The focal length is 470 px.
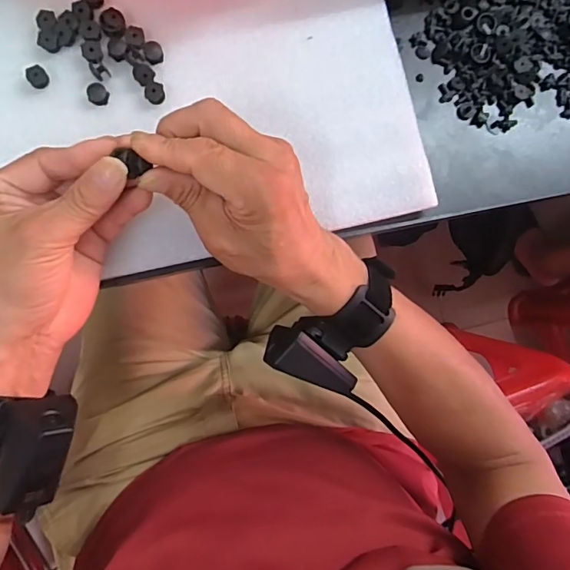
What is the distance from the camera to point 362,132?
13.84 inches

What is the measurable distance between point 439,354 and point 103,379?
12.64 inches

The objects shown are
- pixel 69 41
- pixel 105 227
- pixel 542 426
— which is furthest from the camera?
pixel 542 426

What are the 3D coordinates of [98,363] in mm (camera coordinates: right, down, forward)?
(-188, 79, 474)

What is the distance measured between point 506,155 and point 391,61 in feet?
0.397

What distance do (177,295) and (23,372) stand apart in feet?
0.791

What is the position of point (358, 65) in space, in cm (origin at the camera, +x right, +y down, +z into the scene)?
(5.6, -16.6, 35.7)

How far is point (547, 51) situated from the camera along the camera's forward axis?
0.391m

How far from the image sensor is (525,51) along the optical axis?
15.09 inches

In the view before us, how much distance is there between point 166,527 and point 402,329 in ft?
0.709

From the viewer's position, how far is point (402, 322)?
1.088ft

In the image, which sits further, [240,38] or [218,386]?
[218,386]

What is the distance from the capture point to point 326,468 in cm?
37.2

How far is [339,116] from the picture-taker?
35.1 centimetres

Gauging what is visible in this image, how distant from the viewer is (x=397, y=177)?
35.2 cm

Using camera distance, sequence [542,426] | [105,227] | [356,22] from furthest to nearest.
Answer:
[542,426]
[356,22]
[105,227]

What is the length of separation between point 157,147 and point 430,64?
25.0cm

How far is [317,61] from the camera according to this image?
355 millimetres

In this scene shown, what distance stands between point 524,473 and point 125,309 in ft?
1.259

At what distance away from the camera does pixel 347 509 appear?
13.22 inches

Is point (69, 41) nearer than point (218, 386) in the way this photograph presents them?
Yes

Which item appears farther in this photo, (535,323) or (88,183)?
(535,323)

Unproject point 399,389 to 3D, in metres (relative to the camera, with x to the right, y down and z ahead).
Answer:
(0.085, 0.078, 0.350)
